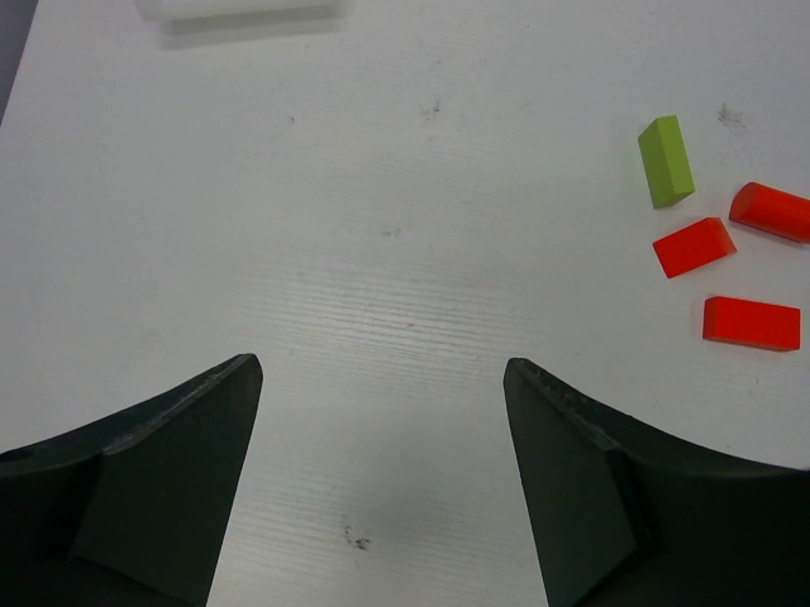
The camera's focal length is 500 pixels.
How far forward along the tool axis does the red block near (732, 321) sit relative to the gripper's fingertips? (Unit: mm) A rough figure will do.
roughly 97mm
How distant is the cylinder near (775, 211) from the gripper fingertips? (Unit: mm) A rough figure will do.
roughly 278mm
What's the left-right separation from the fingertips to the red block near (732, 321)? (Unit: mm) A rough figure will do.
right by 200mm
